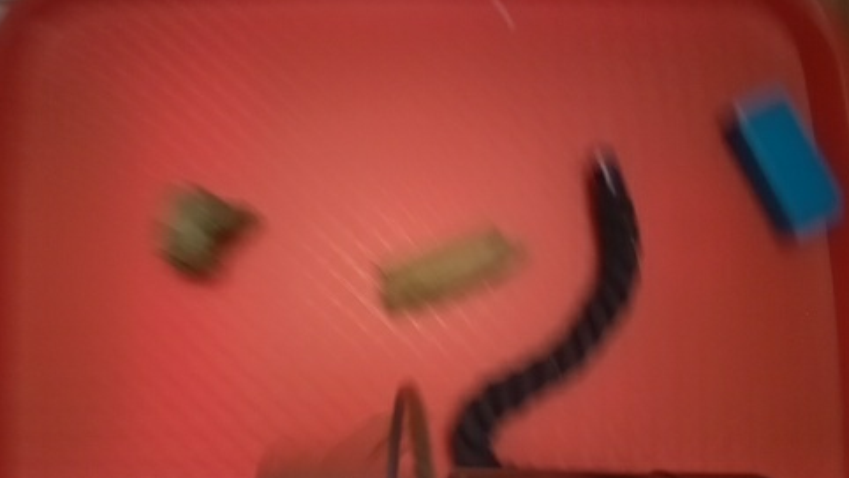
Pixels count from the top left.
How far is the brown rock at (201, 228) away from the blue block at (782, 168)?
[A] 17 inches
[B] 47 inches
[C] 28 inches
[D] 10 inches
D
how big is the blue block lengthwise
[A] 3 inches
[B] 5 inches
A
